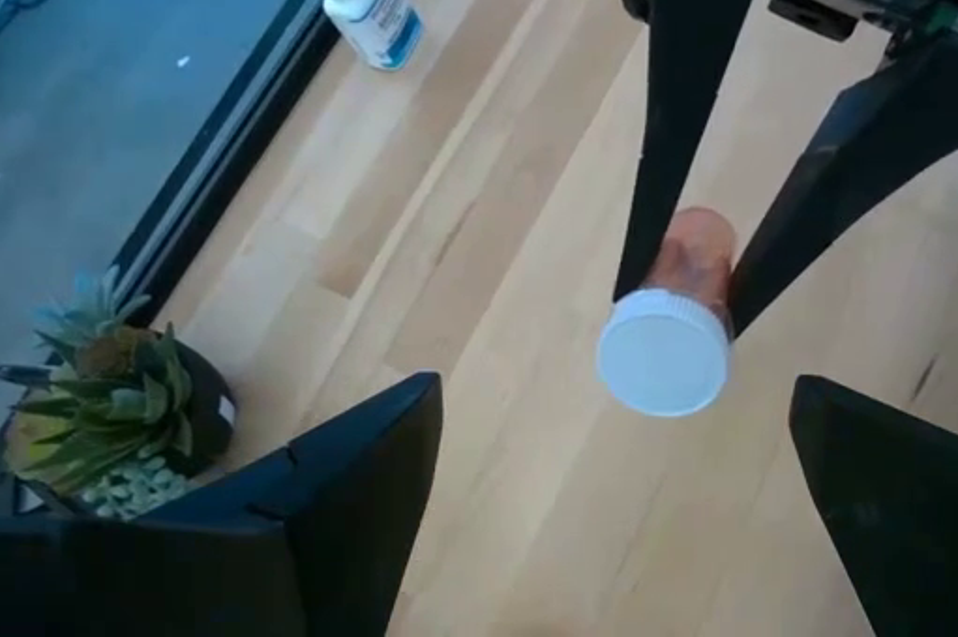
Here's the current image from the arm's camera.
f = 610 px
[request] In a y-up frame laid over the photo, is the y component of the offset vector from the white bottle at pixel x=374, y=15 toward the white cap at pixel x=664, y=340 positive or negative?
[reply] negative
[request] After mirroring the image left-to-right, which would appear higher, the white bottle at pixel x=374, y=15 or the white cap at pixel x=664, y=340?
[reply] the white bottle
[request] Would taping a card over the right half of the image leave the white cap at pixel x=664, y=340 mostly uncovered?
[reply] no
[request] Should someone who says the white bottle at pixel x=374, y=15 appears left of the gripper in the wrist camera view be corrected?
[reply] no
[request] Suppose a person claims the white cap at pixel x=664, y=340 is closer to the lens than the white bottle at pixel x=374, y=15. Is that person right or wrong?
[reply] right
